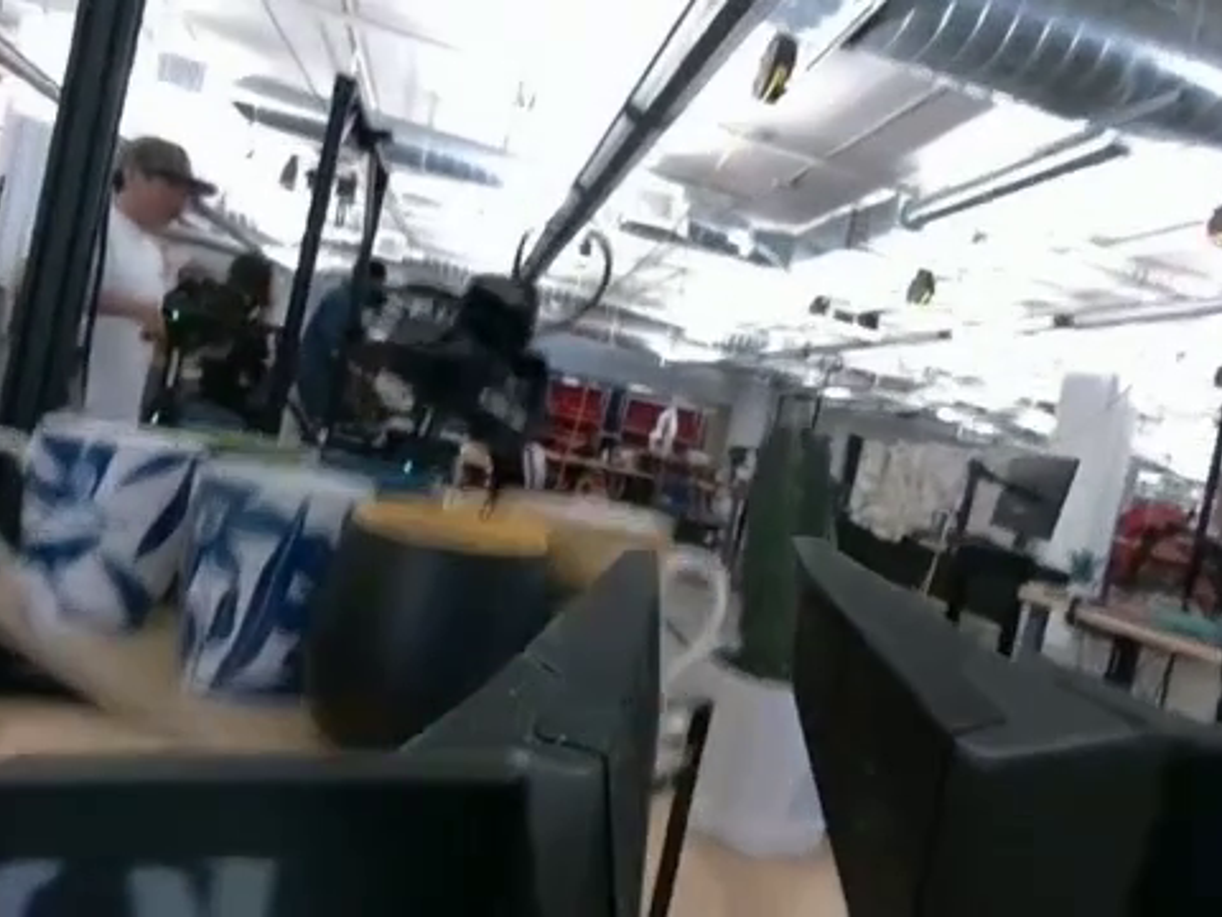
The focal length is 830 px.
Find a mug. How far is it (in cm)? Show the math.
Pixel: (108, 472)
Edge pixels: (55, 617), (87, 418)
Apparent size = sqrt((87 - 55)^2 + (617 - 418)^2) = 202 px
Physical size ≈ 10.1 cm
Distance from the camera = focal length * physical size / apparent size = 830 * 10.1 / 202 = 41.5 cm
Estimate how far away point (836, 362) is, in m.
5.742
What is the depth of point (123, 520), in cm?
40.8
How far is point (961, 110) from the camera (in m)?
4.093
